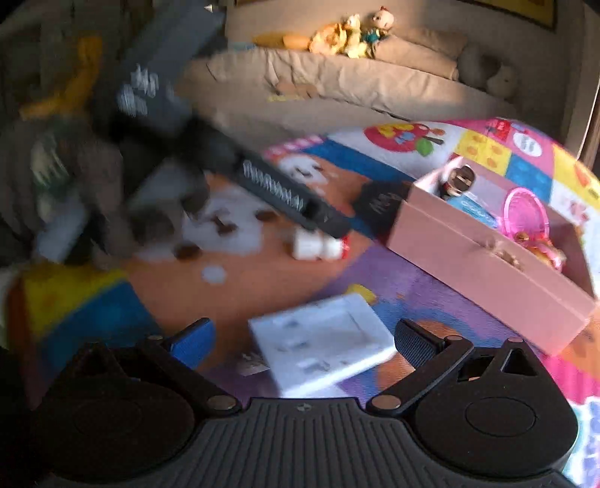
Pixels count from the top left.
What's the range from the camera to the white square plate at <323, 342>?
0.151 metres.
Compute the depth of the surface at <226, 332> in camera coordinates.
0.172 metres.
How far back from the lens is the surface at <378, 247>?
0.262 metres.
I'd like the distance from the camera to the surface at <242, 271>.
0.215 metres.
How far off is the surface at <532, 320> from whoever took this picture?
0.176 metres.
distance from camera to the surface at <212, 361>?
0.155 metres.
